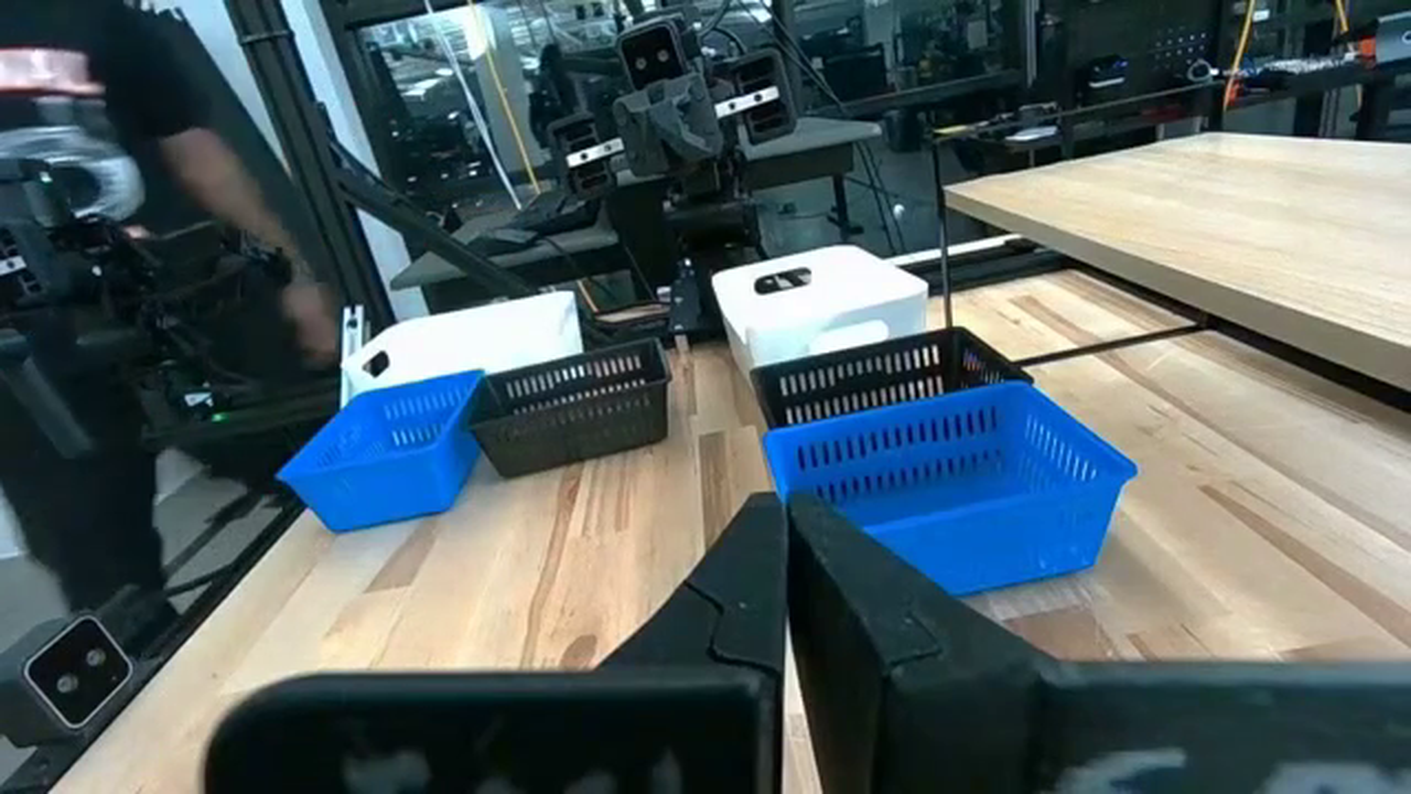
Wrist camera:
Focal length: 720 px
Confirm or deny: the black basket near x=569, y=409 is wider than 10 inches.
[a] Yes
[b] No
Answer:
[b] No
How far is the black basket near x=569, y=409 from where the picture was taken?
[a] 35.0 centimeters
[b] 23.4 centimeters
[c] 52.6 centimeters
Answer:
[c] 52.6 centimeters
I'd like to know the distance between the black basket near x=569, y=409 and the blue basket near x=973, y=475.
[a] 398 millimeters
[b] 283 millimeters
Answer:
[b] 283 millimeters
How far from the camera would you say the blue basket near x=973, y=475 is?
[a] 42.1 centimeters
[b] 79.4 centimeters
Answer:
[a] 42.1 centimeters
